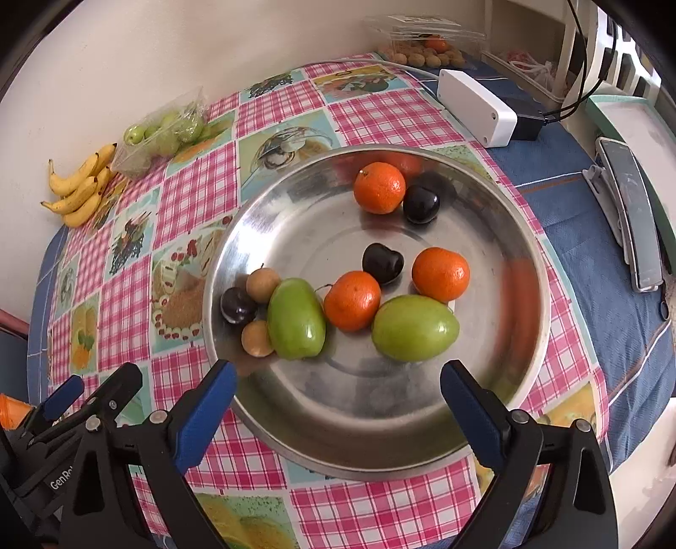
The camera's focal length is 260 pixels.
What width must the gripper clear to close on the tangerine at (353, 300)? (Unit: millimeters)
It measures about 30 mm.
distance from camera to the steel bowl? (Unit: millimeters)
It's roughly 156 mm from the lens.
